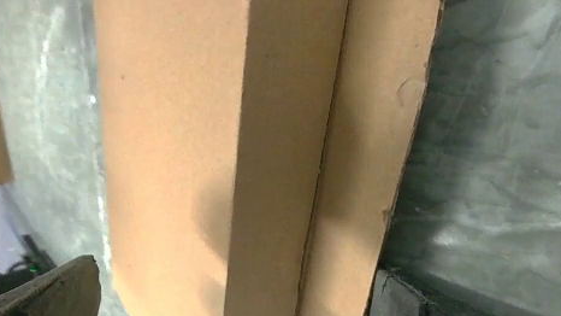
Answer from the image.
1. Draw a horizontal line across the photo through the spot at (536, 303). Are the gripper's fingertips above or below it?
above
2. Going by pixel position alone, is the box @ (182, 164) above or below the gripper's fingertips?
above
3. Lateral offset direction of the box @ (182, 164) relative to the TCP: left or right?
left
